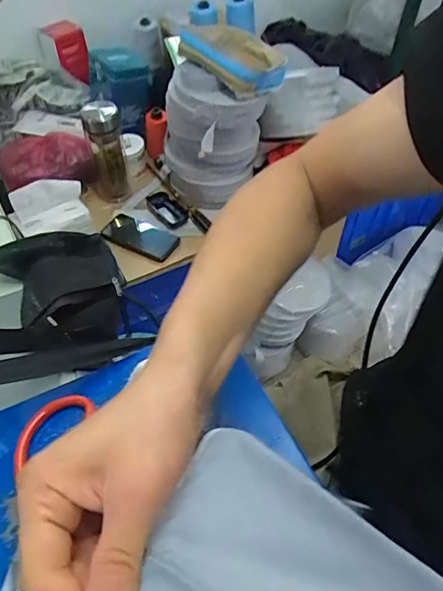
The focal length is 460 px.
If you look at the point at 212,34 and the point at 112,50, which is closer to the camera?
the point at 212,34

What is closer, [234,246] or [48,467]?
[48,467]

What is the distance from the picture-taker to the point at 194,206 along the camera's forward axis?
1040mm

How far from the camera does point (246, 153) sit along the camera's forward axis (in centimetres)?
103.1

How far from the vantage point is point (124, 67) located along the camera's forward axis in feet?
4.33

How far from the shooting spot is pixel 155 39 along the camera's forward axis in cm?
148.9

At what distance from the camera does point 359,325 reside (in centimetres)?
126.7

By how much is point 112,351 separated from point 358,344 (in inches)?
37.29

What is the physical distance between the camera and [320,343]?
1247 mm

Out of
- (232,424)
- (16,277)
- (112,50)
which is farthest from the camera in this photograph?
(112,50)

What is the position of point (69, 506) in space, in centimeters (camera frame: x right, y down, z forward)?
(-7.5, 10.4, 22.9)

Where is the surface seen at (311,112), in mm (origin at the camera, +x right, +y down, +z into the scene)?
(220, -447, 1134)

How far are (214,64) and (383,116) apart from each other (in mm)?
821

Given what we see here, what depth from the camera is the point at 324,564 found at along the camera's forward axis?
0.830 feet

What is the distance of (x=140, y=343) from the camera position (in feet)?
1.54

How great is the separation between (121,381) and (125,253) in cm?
55.9

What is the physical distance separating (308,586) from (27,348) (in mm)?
325

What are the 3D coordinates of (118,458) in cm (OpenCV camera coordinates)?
(-5.2, 8.2, 23.3)

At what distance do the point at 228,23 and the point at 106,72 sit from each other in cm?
35.6

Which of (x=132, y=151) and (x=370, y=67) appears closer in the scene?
(x=132, y=151)

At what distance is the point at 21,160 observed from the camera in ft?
3.57

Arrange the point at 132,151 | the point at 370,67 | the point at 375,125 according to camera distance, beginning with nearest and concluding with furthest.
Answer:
the point at 375,125
the point at 132,151
the point at 370,67

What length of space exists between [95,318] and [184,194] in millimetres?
619
